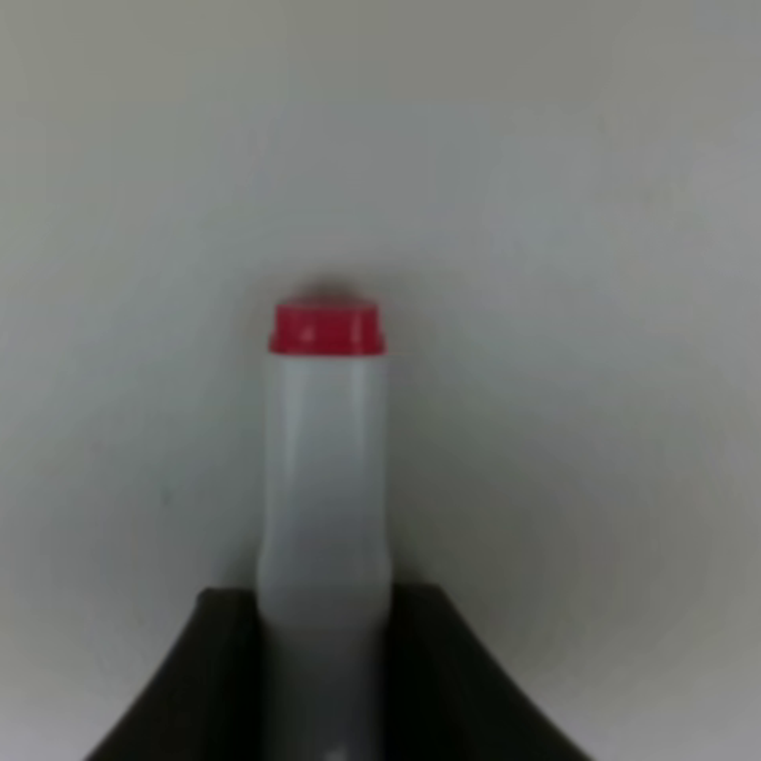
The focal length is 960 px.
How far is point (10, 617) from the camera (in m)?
0.13
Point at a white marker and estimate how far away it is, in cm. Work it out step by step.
Position in the image: (324, 562)
Edge pixels: (265, 530), (386, 530)
Size in the image = 386 − 265 = 121 px
Real size ≈ 1.3 cm
Depth = focal length × real size / size in the image = 960 × 1.3 / 121 = 10.3 cm
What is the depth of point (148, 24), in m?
0.12
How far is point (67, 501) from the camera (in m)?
0.13
